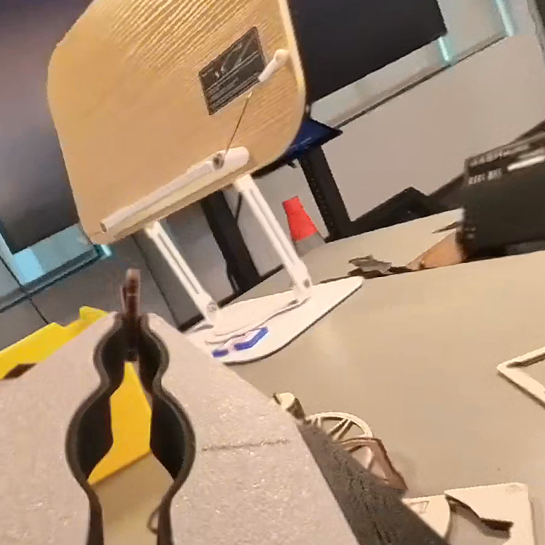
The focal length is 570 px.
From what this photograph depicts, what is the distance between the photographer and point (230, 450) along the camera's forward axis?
3.46 inches

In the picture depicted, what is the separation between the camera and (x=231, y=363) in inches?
20.39

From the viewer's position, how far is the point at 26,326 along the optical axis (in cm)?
267.2

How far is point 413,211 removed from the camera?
2238 millimetres

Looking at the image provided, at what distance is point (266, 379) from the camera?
0.451 meters

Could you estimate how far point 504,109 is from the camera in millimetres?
4983

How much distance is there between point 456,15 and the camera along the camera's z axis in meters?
4.852
